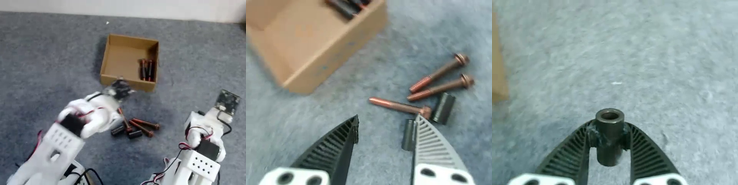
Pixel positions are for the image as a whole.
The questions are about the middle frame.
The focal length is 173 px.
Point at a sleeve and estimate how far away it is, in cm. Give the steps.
Position in the image: (408, 134)
Endpoints: (406, 150), (408, 119)
Size in the image = sqrt((408 - 406)^2 + (150 - 119)^2) = 31 px
Physical size: about 3.6 cm
Depth = focal length * physical size / size in the image = 173 * 3.6 / 31 = 20.1 cm
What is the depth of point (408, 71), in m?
0.23
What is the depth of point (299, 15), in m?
0.28
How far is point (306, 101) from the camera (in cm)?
25.1
